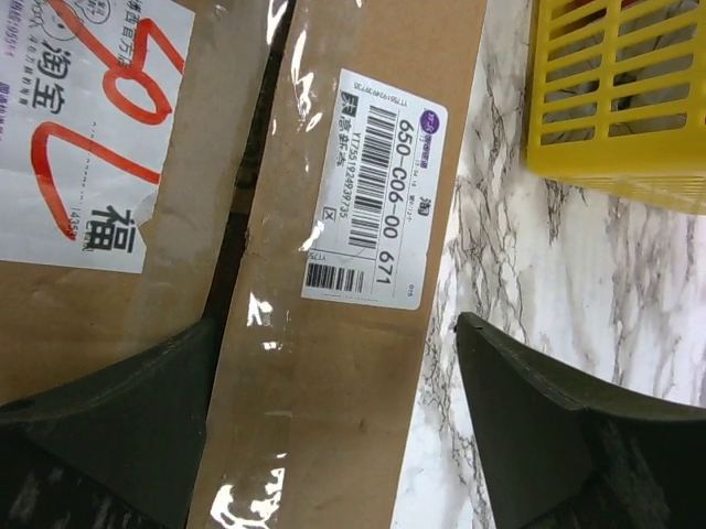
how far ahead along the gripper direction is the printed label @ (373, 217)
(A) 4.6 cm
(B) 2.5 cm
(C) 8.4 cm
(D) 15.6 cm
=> B
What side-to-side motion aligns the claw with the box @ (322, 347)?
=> Left 0.5 cm.
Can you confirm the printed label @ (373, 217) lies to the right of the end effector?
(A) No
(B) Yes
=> B
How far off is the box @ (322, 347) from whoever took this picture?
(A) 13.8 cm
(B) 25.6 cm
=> A
